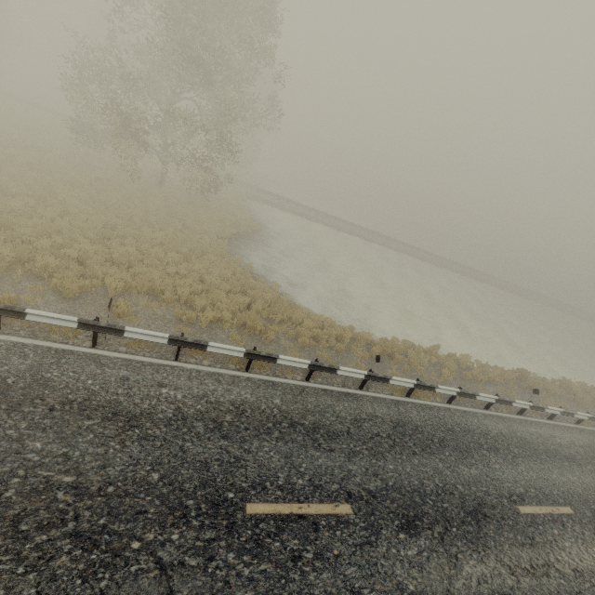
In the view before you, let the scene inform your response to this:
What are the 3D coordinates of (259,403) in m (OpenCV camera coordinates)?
(-0.98, 2.78, 7.78)

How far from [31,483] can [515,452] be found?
12913 millimetres

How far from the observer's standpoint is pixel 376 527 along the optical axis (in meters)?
6.02

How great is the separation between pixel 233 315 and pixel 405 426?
6998mm

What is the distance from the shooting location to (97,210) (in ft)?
48.8

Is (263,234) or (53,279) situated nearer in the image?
(53,279)

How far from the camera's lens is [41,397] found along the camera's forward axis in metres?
5.84

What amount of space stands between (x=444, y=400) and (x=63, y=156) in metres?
28.1

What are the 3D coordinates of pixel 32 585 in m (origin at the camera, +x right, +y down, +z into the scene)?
(-3.35, 3.63, 3.75)

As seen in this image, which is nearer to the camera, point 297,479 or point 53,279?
point 297,479

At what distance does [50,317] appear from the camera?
679cm

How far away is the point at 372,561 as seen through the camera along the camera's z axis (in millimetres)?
5438

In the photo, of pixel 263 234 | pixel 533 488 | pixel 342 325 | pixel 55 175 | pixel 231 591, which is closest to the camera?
pixel 231 591

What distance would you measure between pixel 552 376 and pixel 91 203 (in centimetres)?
3115

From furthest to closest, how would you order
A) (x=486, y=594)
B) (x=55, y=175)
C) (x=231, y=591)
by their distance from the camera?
(x=55, y=175) > (x=486, y=594) > (x=231, y=591)

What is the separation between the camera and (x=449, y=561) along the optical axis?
19.6 ft

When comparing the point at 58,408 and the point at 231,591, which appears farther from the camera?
the point at 58,408

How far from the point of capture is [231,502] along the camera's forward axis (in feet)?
17.8

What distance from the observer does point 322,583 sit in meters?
4.88

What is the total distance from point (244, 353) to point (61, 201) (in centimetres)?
1345

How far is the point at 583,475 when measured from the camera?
10.3 meters

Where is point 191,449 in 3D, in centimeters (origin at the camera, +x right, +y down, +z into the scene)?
(-215, 307, 601)
